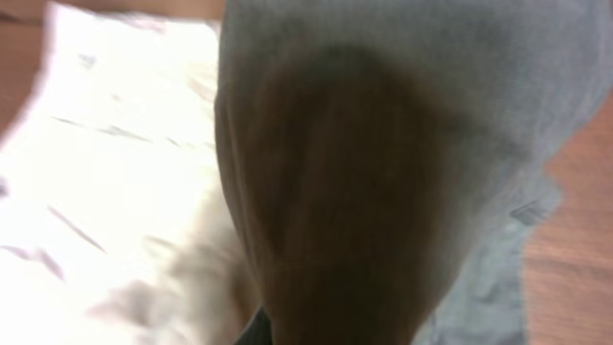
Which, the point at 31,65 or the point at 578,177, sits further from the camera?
the point at 31,65

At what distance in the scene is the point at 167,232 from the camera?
24.0 cm

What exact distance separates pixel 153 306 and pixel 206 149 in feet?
0.406

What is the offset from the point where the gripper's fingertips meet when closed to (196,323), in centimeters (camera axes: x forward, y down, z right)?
(12.9, 7.6, -7.9)

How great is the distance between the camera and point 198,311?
0.745ft

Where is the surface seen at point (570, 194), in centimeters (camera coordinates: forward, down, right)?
(24.0, 1.6, 20.5)

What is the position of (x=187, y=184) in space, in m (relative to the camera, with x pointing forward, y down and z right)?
(0.248, 0.009, -0.096)

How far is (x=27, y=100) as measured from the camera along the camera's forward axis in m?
0.299

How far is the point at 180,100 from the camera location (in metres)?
0.269

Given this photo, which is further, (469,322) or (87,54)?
(87,54)

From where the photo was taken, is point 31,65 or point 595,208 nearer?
point 595,208

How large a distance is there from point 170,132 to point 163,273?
0.372ft

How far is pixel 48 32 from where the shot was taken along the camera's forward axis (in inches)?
12.47

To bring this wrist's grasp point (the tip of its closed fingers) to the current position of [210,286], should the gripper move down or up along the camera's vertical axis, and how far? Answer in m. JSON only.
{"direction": "down", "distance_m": 0.051}

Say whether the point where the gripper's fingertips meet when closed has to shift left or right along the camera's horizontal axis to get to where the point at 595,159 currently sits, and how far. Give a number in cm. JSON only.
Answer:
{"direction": "right", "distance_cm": 22.9}

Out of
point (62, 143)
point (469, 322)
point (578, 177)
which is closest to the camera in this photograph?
point (469, 322)

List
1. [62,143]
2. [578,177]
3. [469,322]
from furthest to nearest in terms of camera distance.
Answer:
[62,143] > [578,177] > [469,322]

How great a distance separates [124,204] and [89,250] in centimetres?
4.2

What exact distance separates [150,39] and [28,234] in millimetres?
191

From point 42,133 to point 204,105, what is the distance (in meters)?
0.151

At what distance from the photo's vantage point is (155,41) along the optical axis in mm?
284

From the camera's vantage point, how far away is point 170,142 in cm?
25.8

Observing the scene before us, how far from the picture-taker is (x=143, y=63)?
0.921 ft

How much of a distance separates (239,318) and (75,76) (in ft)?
0.867

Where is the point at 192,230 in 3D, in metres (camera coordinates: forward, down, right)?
(0.242, 0.045, -0.090)

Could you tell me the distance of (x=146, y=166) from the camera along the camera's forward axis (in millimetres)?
254

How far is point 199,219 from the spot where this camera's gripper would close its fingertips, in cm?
17.0
